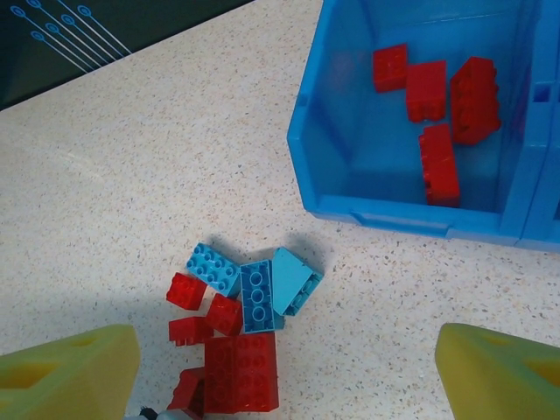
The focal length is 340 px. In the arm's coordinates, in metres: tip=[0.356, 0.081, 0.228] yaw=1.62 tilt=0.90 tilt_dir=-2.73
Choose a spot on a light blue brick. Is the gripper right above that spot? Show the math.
Light blue brick: pixel (294, 280)
Spot straight below the gripper: (394, 340)
Offset right in the image ≈ -0.074 m
Offset up in the image ≈ 0.050 m
Image right, in the arm's axes = (cos(yaw), sin(yaw)) = (cos(1.62), sin(1.62)) = (-0.049, 0.999)
Image up, in the arm's axes = (-sin(yaw), cos(yaw)) = (-0.999, -0.049)
Move = offset right · image right + offset up · image up = -0.074 · (-0.049, 0.999) + 0.050 · (-0.999, -0.049) = (-0.046, -0.076) m
New position = tip + move = (0.356, 0.081) + (-0.046, -0.076) = (0.310, 0.005) m
Length of the move = √((-0.046)² + (-0.076)²) = 0.089 m
Lined up (within 0.02 m)? 0.089 ≥ 0.02, so no
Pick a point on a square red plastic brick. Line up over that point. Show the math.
Square red plastic brick: pixel (426, 92)
Spot straight below the gripper: (394, 340)
Offset right in the image ≈ 0.056 m
Offset up in the image ≈ 0.197 m
Image right, in the arm's axes = (cos(yaw), sin(yaw)) = (cos(1.62), sin(1.62)) = (-0.049, 0.999)
Image up, in the arm's axes = (-sin(yaw), cos(yaw)) = (-0.999, -0.049)
Move = offset right · image right + offset up · image up = 0.056 · (-0.049, 0.999) + 0.197 · (-0.999, -0.049) = (-0.200, 0.046) m
New position = tip + move = (0.356, 0.081) + (-0.200, 0.046) = (0.156, 0.127) m
Length of the move = √((-0.200)² + 0.046²) = 0.205 m
Lined up to begin with (within 0.02 m)? 0.205 ≥ 0.02, so no
